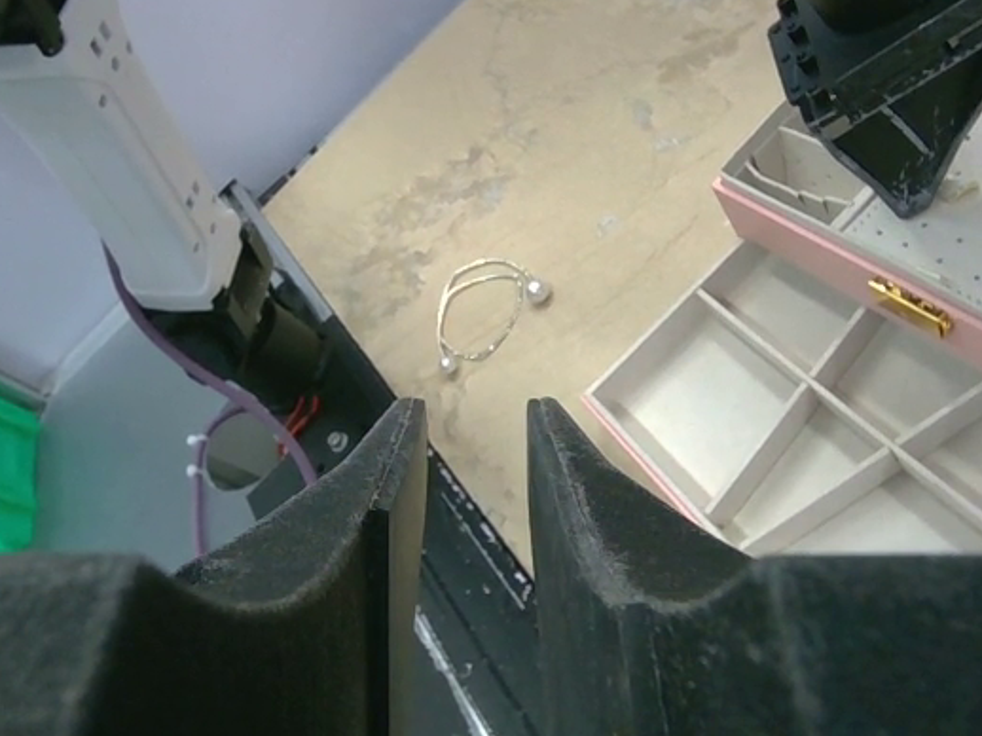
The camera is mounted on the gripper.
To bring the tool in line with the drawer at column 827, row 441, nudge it right.
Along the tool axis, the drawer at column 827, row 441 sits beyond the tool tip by 11.8 centimetres.
